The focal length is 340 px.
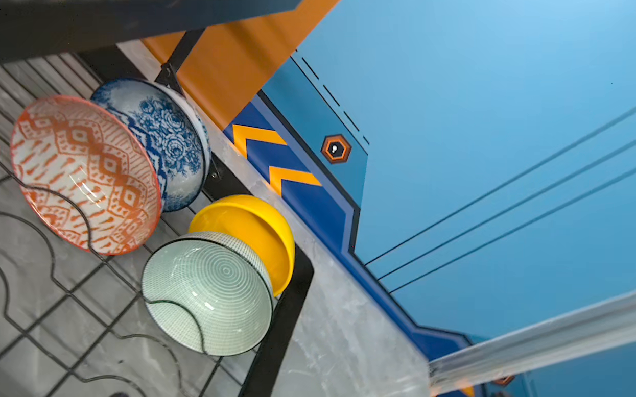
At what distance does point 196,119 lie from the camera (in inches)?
12.01

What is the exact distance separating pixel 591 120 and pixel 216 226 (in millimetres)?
459

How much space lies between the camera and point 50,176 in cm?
28.2

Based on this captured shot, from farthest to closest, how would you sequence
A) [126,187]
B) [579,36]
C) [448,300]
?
[448,300]
[579,36]
[126,187]

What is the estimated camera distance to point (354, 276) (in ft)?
2.078

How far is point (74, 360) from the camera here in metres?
0.250

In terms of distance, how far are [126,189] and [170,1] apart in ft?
0.755

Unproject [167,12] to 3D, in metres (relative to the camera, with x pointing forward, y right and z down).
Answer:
(0.120, -0.051, -0.059)

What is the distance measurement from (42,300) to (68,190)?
0.087 m

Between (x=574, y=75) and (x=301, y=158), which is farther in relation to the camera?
(x=301, y=158)

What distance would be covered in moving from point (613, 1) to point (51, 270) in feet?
1.931

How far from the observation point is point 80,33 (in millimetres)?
91

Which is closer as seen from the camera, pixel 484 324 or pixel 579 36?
pixel 579 36

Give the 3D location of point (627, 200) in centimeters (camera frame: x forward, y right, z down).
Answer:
(46.1, 41.2, 0.4)

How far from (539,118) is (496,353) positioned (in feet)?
1.293

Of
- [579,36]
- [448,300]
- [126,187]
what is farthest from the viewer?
[448,300]

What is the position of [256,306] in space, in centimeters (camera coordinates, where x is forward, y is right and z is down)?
(30.2, -5.5, 9.0)

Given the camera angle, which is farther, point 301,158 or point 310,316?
point 301,158

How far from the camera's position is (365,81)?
0.474 meters

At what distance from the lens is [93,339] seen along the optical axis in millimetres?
266

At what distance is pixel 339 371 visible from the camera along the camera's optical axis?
1.492 ft

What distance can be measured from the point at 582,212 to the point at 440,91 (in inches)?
10.14

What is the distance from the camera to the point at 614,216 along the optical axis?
47.4cm
